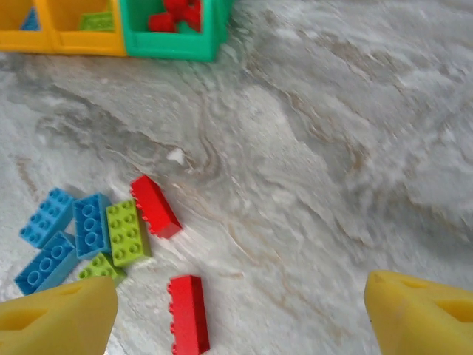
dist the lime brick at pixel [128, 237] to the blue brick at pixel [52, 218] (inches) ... 4.0
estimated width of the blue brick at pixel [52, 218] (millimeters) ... 36
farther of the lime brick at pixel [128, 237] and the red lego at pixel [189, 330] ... lime brick
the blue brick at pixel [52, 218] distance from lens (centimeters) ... 31.3
